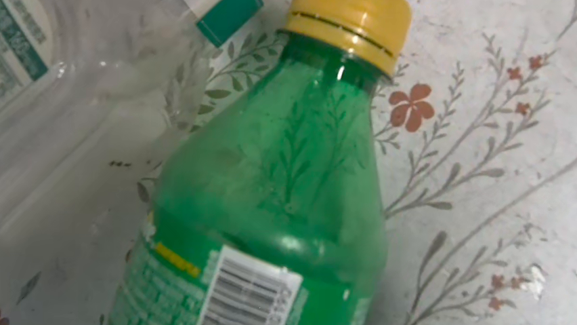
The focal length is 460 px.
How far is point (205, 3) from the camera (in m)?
0.121
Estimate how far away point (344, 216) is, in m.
0.102
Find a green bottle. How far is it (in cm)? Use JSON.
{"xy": [258, 260], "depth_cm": 9.3}
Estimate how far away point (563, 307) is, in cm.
13.2
